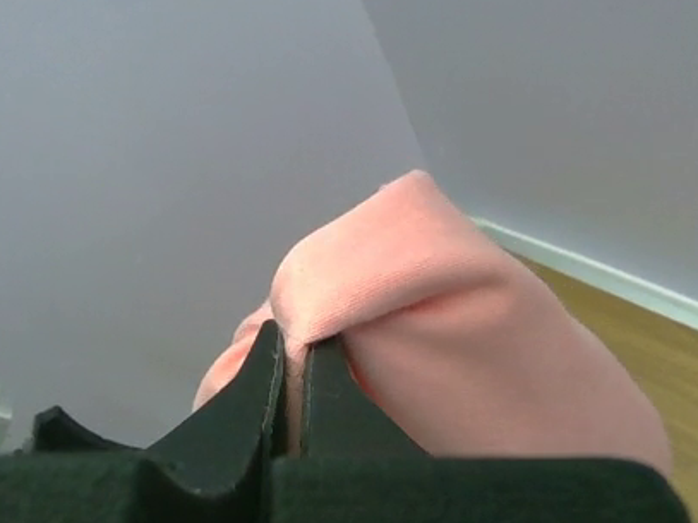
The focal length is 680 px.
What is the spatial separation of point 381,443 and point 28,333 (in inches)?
27.84

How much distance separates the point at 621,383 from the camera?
6.10 inches

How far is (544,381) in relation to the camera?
0.480ft

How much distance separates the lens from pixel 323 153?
2.821ft

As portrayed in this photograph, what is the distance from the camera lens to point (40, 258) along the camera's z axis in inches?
26.81

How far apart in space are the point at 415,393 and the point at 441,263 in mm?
27

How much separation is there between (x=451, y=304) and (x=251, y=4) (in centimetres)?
67.4

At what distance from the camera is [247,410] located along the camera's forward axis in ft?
0.310

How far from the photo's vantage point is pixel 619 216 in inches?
29.27

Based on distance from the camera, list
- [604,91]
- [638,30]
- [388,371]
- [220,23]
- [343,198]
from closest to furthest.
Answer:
[388,371]
[638,30]
[604,91]
[220,23]
[343,198]

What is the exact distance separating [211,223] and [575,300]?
0.440m

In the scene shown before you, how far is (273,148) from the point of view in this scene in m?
0.810

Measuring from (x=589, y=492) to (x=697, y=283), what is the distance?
780 millimetres

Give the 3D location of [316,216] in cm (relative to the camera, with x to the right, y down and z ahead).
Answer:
(-4.4, -5.9, 88.6)

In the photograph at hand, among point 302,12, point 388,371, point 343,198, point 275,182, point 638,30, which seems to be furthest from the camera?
point 343,198

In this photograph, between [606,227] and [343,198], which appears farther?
[343,198]

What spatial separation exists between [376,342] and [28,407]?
2.304 feet

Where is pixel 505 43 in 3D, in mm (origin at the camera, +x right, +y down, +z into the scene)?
(159, -223, 687)

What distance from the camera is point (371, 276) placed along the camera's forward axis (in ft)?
0.430

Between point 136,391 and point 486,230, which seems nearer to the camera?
point 136,391

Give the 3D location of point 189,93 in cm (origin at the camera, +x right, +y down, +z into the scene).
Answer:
(-17.3, -18.2, 72.0)

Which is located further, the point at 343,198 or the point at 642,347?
the point at 343,198

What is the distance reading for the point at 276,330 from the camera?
0.458ft
